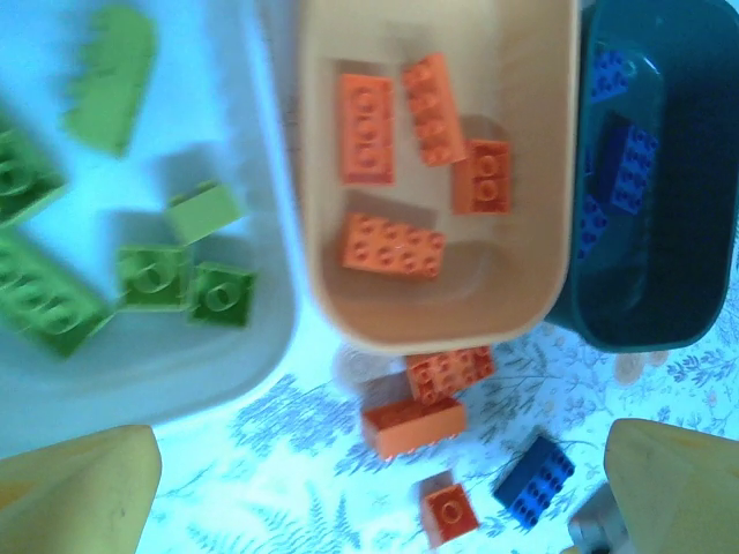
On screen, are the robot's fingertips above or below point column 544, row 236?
Below
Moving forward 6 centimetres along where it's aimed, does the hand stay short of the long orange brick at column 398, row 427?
Yes
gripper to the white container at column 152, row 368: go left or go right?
left
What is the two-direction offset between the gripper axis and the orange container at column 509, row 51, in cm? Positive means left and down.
[-8.8, -7.8]
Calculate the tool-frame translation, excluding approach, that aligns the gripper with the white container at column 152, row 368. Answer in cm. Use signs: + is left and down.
[12.3, 7.9]
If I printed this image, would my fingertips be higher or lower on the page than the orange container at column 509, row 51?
Lower
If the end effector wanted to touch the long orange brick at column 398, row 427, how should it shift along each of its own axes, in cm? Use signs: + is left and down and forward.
[-1.3, 13.4, 14.1]
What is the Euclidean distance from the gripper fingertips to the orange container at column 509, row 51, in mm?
290
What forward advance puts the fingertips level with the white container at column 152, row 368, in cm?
12.8
